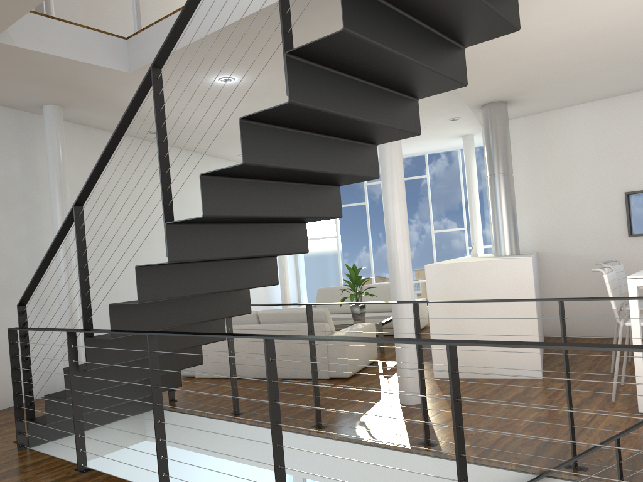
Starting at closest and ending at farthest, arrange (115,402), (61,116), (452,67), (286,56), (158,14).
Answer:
(286,56), (452,67), (115,402), (158,14), (61,116)

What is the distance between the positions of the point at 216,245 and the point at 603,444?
1.78 metres

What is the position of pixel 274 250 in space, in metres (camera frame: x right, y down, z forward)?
(-0.24, -0.03, 2.84)

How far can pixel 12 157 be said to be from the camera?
4553 mm

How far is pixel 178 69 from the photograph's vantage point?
4024 millimetres

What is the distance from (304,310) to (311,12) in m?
2.24

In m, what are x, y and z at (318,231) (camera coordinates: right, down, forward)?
(-0.05, -0.39, 9.26)

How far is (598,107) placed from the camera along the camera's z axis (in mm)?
5149

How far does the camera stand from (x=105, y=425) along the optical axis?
387cm

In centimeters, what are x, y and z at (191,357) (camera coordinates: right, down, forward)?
(-84, 66, 358)

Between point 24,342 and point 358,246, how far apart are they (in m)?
6.23

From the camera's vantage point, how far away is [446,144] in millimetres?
7850

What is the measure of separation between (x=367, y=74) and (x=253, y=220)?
84 centimetres

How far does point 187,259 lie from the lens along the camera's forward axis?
2408 millimetres

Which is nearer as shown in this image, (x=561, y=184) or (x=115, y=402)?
(x=115, y=402)

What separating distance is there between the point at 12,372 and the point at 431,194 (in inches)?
258

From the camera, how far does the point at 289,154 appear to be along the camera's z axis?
223 centimetres

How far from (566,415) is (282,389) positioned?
6.56 feet

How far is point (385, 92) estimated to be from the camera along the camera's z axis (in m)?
2.37

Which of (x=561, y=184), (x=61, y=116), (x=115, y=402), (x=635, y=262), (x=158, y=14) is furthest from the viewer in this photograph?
(x=561, y=184)

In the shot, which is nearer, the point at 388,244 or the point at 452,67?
the point at 452,67

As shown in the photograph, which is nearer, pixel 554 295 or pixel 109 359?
pixel 109 359

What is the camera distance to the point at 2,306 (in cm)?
437
